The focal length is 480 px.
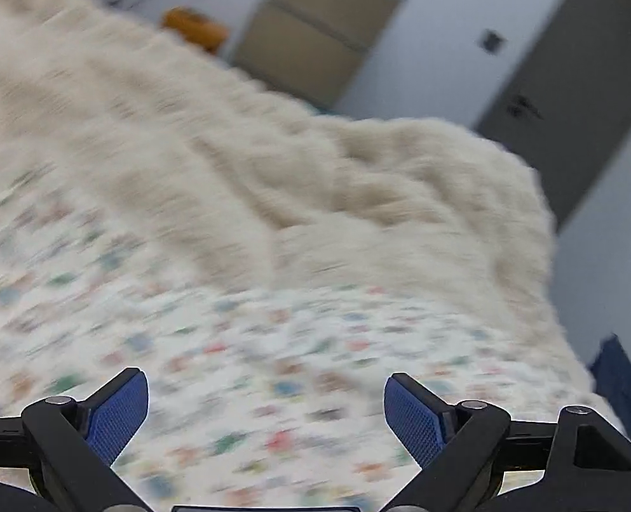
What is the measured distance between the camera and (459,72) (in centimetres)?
192.9

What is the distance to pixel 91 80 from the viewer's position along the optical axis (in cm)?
62.2

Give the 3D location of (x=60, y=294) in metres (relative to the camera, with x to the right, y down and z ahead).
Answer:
(-0.189, 0.028, 0.320)

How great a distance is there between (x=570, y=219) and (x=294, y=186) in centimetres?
216.6

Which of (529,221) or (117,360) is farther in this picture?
(529,221)

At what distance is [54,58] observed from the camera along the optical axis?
1.998ft

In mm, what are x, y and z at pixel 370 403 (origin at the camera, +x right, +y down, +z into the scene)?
(39, 101, 318)

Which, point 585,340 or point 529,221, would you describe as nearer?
point 529,221

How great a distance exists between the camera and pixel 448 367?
0.370m

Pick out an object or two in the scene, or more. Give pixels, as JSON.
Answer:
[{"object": "patterned cloth", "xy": [219, 363]}]

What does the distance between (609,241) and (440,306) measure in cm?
208.9

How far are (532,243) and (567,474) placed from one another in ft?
2.520

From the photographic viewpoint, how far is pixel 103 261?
14.97 inches

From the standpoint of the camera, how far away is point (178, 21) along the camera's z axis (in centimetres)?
141.6

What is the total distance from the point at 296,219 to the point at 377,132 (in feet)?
0.795

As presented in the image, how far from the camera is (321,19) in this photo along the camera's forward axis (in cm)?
142.6

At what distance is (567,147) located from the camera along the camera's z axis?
211.0cm

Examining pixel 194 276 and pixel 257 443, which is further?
pixel 194 276
